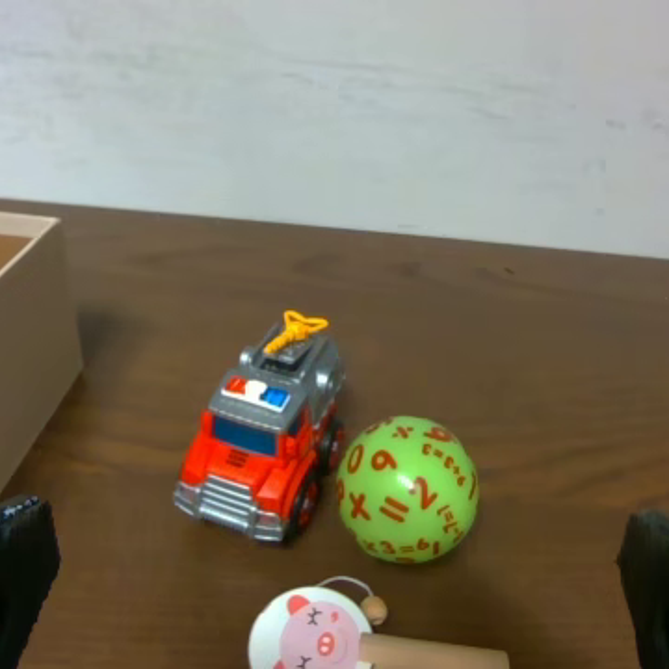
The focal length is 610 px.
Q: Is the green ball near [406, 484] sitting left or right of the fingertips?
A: With the gripper as reference, the green ball near [406, 484] sits to the right.
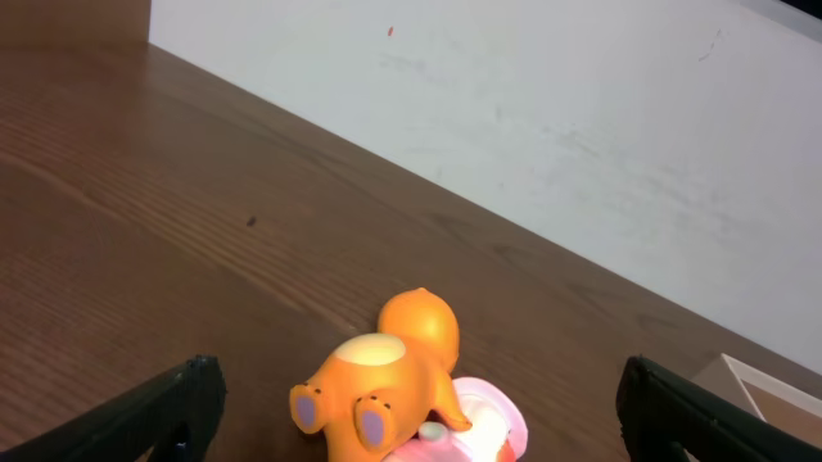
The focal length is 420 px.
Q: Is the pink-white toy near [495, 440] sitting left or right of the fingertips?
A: With the gripper as reference, the pink-white toy near [495, 440] sits to the right.
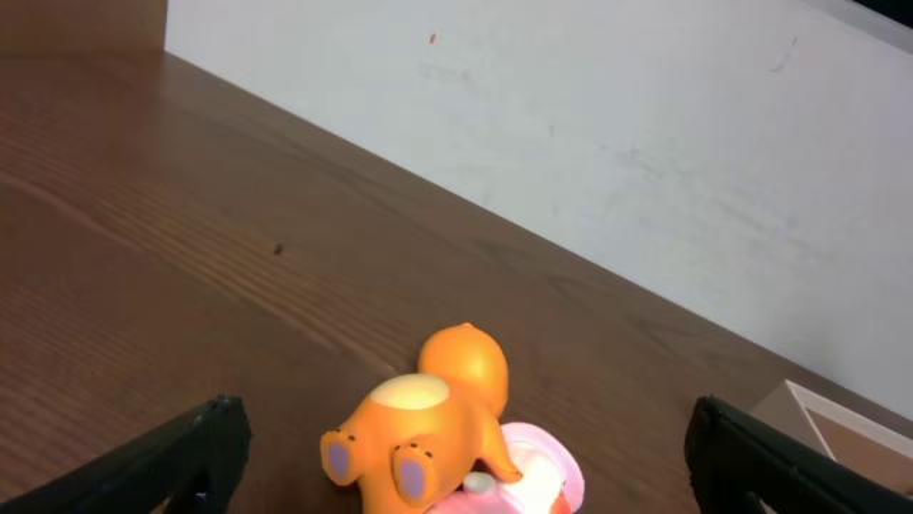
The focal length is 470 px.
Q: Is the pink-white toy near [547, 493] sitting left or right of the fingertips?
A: With the gripper as reference, the pink-white toy near [547, 493] sits to the right.
